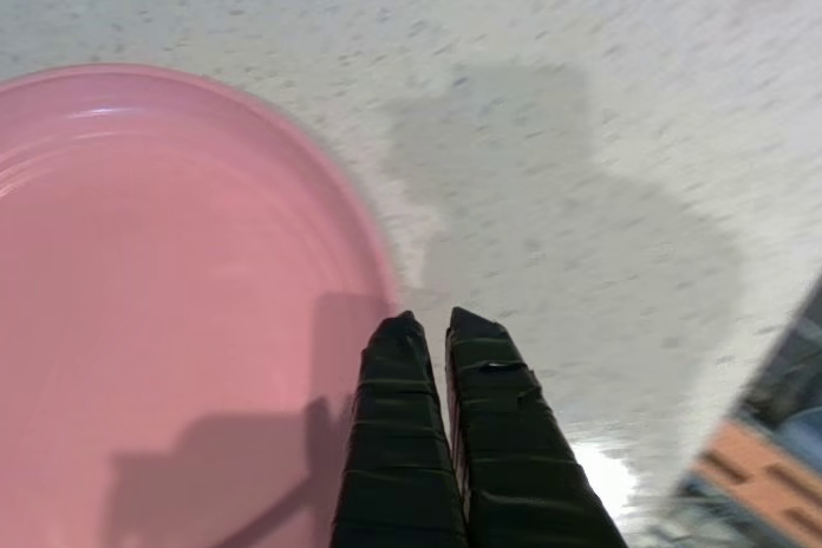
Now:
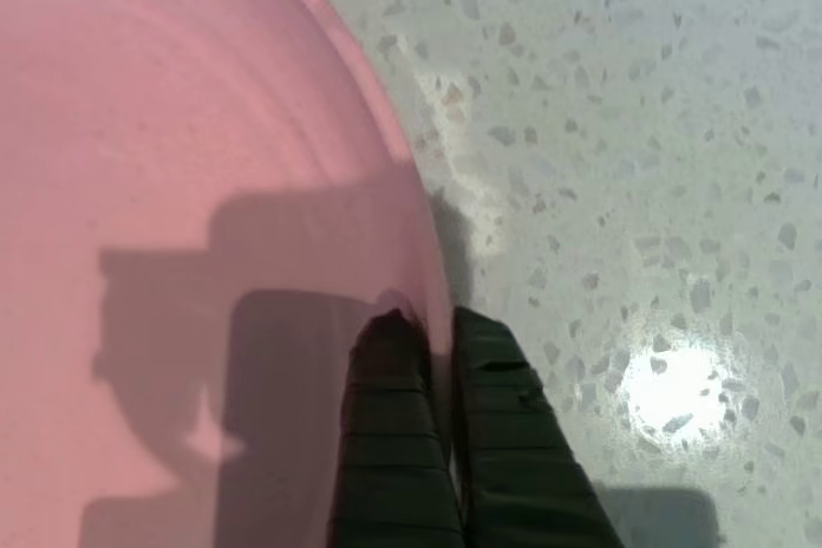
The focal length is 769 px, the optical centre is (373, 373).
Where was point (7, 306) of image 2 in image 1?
[50, 262]
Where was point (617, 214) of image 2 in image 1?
[375, 216]
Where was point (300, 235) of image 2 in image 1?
[213, 225]
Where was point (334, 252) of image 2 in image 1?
[231, 233]
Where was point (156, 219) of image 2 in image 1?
[136, 217]
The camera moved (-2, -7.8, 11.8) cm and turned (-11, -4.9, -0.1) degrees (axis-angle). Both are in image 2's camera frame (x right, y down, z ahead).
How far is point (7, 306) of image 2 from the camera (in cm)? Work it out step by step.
In image 1: (50, 262)
Lens distortion: small
Without the rotation = (50, 262) rotated by (11, 4.9, 0.1) degrees = (112, 111)
Disparity in y = 111 - 306 = -195 px
Pixels from centre = 111 - 373 = -262 px
Depth = (focal length * move down - pixels from centre * move ahead) / disparity = (769 * (-7.8) - (-262) * 11.8) / (-195) = (-5998.2 - (-3091.6)) / (-195) = -2906.6 / (-195) = 14.9 cm
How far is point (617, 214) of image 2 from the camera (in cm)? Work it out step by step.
In image 1: (375, 216)
Lens distortion: small
Without the rotation = (375, 216) rotated by (11, 4.9, 0.1) degrees = (444, 53)
Disparity in x = 444 - 617 = -173 px
Pixels from centre = 444 - 373 = 71 px
Depth = (focal length * move right - pixels from centre * move ahead) / disparity = (769 * (-2) - 71 * 11.8) / (-173) = (-1538 - 837.8) / (-173) = -2375.8 / (-173) = 13.7 cm
